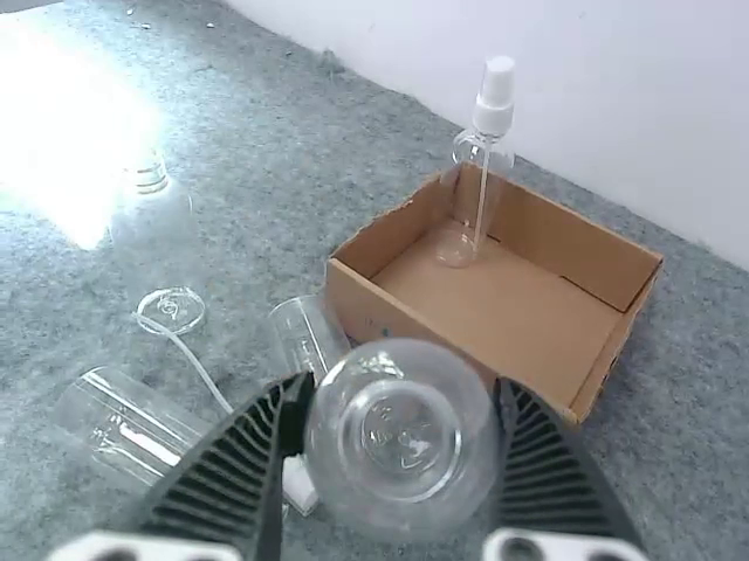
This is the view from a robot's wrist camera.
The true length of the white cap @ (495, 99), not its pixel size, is 4.3 cm.
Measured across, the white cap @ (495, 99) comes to 1.9 cm.
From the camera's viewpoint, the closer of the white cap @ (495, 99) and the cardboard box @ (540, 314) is the white cap.
